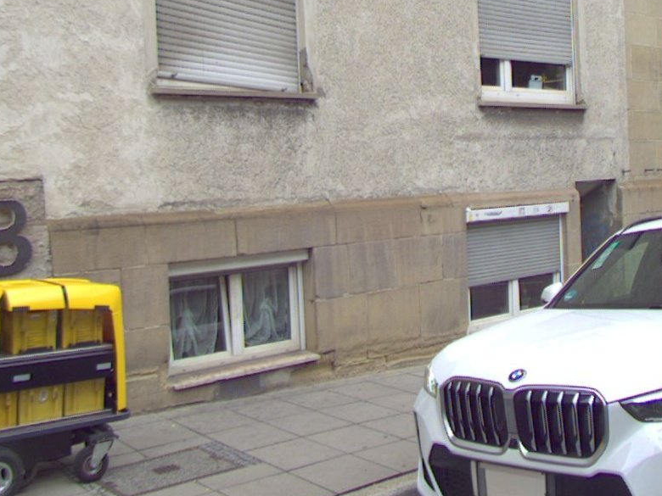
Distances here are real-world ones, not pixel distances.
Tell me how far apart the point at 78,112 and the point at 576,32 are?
21.2 ft

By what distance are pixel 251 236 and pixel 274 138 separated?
2.86 feet

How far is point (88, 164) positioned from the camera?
6346 mm

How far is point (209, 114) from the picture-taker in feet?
22.9

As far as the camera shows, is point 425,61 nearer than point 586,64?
Yes

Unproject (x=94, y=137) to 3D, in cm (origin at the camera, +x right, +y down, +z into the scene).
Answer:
(-180, -80, 637)

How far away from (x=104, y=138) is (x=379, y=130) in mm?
2833

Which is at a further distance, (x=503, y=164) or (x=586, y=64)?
(x=586, y=64)

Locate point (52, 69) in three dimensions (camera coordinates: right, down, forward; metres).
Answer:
(-2.05, -1.26, 6.15)

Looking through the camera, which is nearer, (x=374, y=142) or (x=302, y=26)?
(x=302, y=26)

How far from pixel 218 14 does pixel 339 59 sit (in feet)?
4.31

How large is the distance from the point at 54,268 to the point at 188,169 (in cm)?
208

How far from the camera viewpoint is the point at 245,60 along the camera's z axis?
7.29m

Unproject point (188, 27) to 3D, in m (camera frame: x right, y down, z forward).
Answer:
(-1.19, -1.77, 6.95)

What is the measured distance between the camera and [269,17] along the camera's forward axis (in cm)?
745

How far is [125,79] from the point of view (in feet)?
21.4

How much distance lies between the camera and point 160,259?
263 inches

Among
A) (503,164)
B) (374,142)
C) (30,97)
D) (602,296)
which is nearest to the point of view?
(602,296)

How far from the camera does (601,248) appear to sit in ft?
17.3

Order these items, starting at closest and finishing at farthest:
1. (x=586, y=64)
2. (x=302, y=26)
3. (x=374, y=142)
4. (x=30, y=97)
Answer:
(x=30, y=97) < (x=302, y=26) < (x=374, y=142) < (x=586, y=64)

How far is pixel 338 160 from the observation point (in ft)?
25.9

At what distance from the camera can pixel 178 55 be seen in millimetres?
6870

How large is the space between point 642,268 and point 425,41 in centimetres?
372
